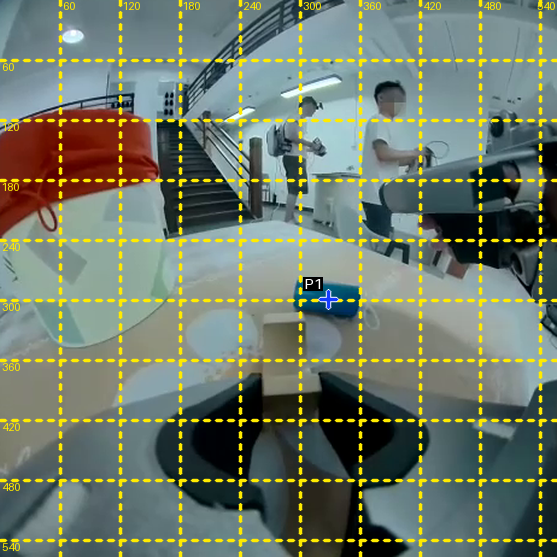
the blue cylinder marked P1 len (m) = 0.063
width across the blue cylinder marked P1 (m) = 0.032
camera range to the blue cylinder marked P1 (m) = 0.163
